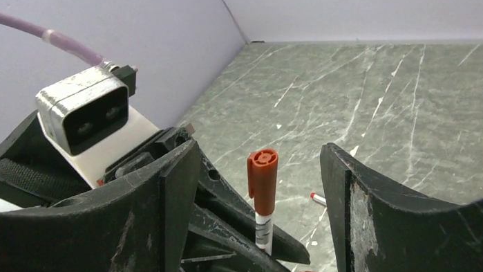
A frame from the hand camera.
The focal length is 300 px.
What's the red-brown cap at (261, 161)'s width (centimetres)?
about 1.4 centimetres
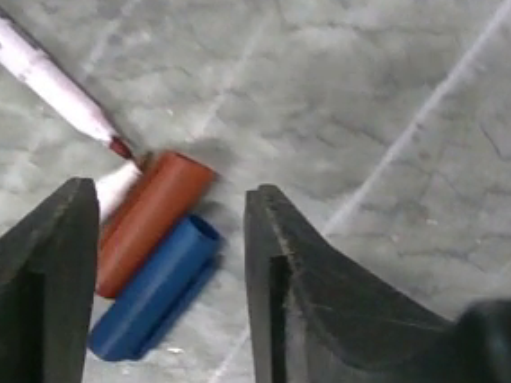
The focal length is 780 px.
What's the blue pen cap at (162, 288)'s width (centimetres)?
about 1.5 centimetres
